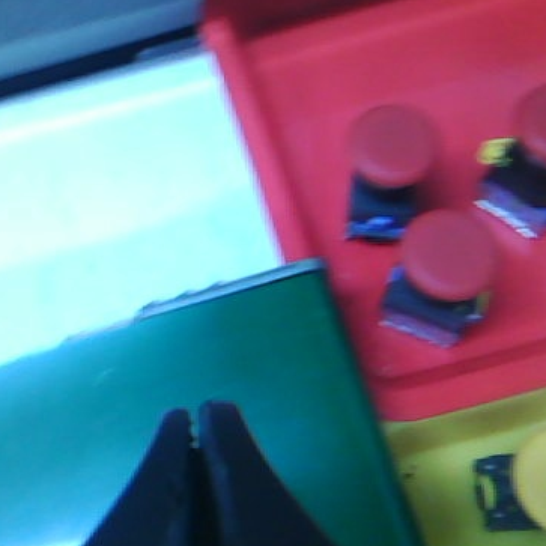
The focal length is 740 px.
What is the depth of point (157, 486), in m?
0.088
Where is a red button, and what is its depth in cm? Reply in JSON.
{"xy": [448, 256], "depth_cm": 28.6}
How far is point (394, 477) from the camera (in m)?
0.272
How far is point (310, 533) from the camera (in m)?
0.079
